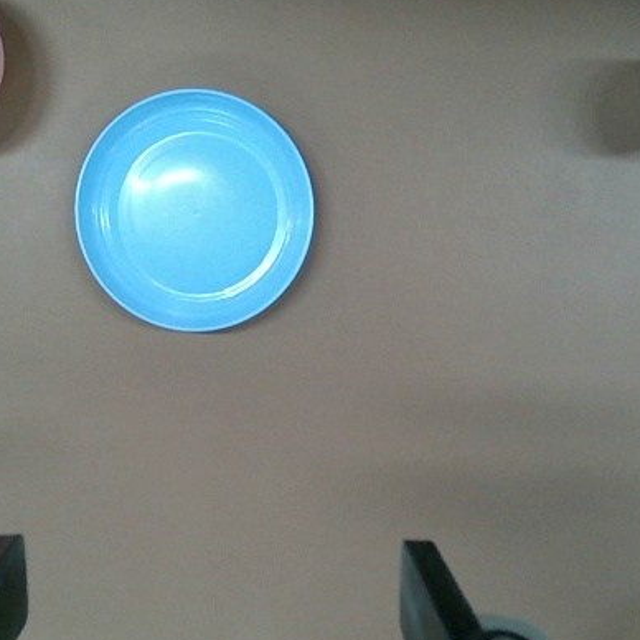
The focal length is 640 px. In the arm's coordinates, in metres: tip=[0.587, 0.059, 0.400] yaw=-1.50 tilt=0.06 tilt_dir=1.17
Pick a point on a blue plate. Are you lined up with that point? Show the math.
Blue plate: pixel (193, 211)
Going straight down, the gripper lands at: (267, 349)
Offset right in the picture ≈ -0.062 m
Offset up in the picture ≈ 0.120 m
Picture right, in the arm's axes = (cos(yaw), sin(yaw)) = (cos(-1.50), sin(-1.50)) = (0.071, -0.997)
Picture up, in the arm's axes = (-sin(yaw), cos(yaw)) = (0.997, 0.071)
Move = offset right * picture right + offset up * picture up = -0.062 * (0.071, -0.997) + 0.120 * (0.997, 0.071) = (0.115, 0.070) m
New position = tip + move = (0.587, 0.059) + (0.115, 0.070) = (0.702, 0.129) m
Length of the move = sqrt(0.115^2 + 0.070^2) = 0.135 m
Lined up (within 0.02 m)? 0.135 >= 0.02, so no
